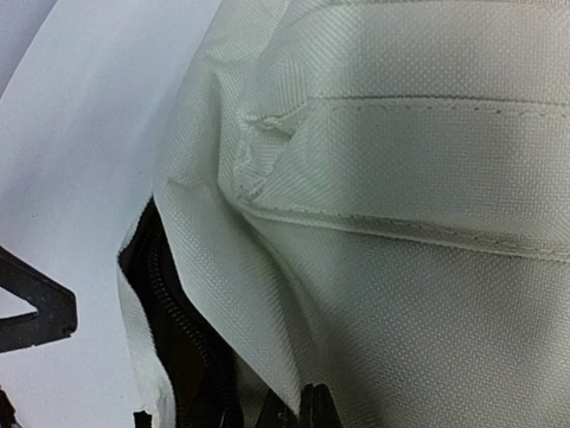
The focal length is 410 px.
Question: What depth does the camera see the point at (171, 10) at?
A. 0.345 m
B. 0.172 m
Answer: A. 0.345 m

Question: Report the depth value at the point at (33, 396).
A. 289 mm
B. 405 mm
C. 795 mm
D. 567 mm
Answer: A. 289 mm

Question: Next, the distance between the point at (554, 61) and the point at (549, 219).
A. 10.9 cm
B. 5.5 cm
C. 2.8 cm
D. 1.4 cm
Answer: B. 5.5 cm

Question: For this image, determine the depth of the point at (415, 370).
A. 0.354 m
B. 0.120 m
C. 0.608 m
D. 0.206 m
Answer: B. 0.120 m

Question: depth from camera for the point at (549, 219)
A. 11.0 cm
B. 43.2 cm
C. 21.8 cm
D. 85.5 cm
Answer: A. 11.0 cm

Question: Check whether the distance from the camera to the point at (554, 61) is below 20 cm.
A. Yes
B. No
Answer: A. Yes

